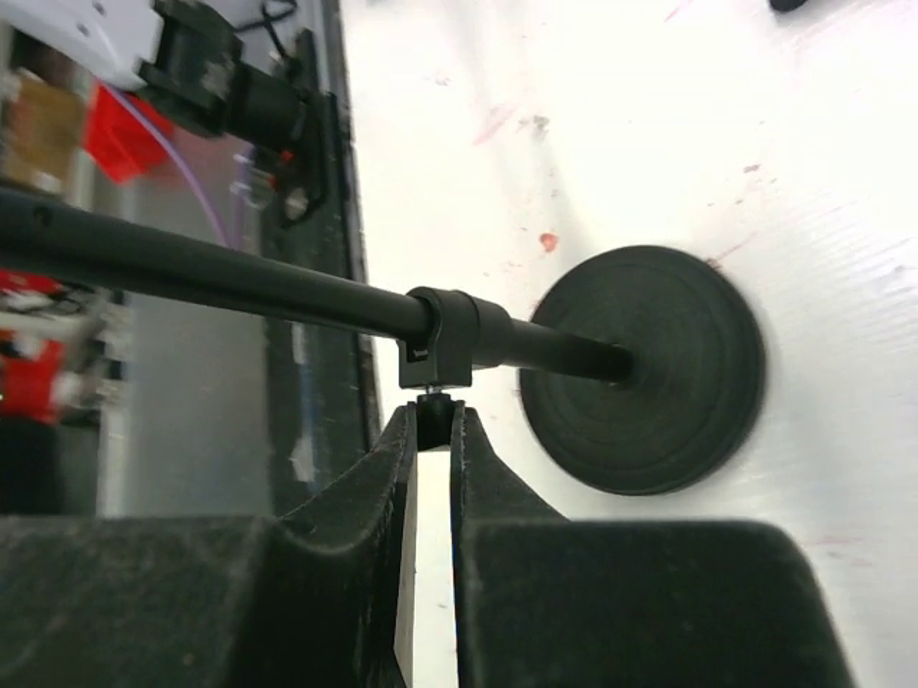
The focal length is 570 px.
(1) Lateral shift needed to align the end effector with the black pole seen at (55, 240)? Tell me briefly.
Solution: Just about 0.057 m left.
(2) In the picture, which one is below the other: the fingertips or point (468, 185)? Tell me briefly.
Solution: The fingertips appear below point (468, 185) in the picture.
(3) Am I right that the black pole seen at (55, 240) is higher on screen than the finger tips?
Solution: Yes.
